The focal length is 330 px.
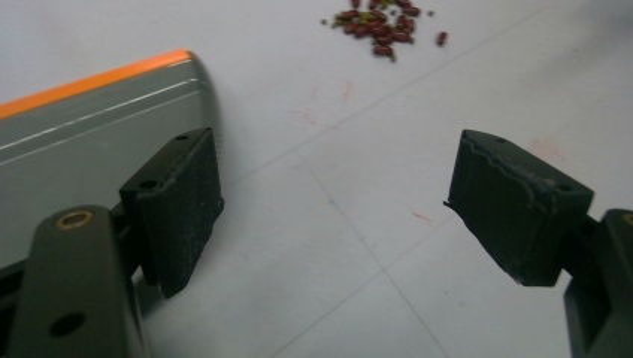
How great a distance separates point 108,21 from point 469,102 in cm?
26.9

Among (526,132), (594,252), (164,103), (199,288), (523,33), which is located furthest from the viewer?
(523,33)

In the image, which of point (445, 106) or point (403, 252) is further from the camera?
point (445, 106)

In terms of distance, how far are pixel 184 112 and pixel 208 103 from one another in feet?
0.053

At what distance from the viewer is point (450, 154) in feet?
0.715

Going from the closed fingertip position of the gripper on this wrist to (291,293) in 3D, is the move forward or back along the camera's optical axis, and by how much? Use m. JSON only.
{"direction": "forward", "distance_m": 0.065}

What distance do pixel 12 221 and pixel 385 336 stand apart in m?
0.207

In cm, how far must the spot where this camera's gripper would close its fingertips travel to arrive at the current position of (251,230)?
9.4

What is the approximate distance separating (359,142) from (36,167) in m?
0.192

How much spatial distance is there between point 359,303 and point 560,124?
0.659ft

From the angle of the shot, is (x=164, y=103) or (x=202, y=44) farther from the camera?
(x=202, y=44)

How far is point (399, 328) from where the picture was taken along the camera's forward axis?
0.171 metres

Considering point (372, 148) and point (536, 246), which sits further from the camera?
point (372, 148)

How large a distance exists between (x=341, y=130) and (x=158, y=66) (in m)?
0.132

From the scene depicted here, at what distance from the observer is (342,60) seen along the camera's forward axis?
24.1 cm

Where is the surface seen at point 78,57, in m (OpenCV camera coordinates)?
(-0.161, -0.082, 0.217)

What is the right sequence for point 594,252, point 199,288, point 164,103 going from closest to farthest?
point 594,252
point 199,288
point 164,103

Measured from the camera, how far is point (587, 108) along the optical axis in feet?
0.809

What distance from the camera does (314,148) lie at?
8.25 inches

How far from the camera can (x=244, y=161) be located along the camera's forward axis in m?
0.201

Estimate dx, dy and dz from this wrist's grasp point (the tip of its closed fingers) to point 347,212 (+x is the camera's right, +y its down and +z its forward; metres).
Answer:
(0.013, 0.025, 0.087)

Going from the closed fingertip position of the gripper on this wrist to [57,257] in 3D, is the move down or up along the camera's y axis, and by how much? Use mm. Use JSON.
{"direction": "down", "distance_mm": 19}

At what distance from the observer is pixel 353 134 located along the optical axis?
216mm

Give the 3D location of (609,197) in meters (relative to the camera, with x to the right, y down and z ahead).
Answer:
(0.198, 0.012, 0.217)

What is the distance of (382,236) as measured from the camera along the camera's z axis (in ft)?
0.626

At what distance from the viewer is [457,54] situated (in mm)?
255

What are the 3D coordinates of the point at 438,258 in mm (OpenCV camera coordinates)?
(71, 46, 189)
